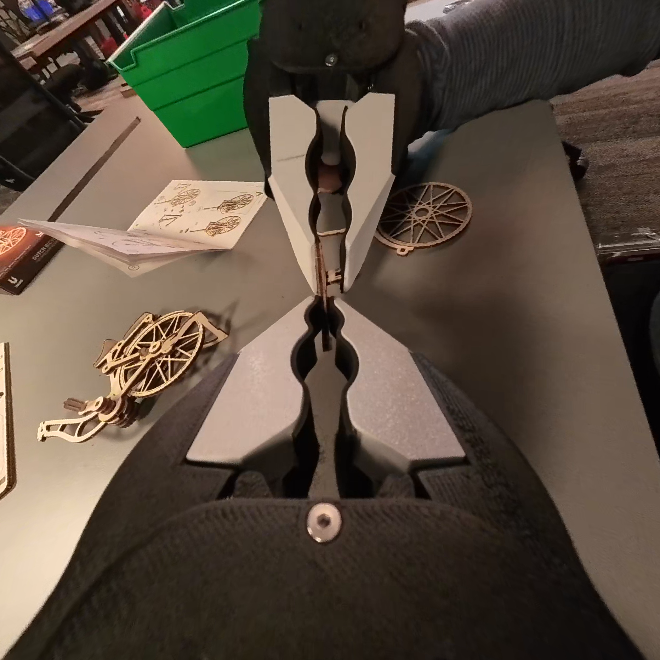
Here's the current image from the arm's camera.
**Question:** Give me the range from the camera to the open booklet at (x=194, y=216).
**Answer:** 29.6 centimetres

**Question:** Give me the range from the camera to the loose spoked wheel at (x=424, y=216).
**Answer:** 20.8 centimetres

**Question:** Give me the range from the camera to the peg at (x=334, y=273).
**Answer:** 15.0 centimetres

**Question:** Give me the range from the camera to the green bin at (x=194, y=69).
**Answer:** 30.8 centimetres

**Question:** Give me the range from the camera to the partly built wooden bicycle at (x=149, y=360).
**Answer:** 19.1 centimetres

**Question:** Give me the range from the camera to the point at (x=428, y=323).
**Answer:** 16.9 centimetres

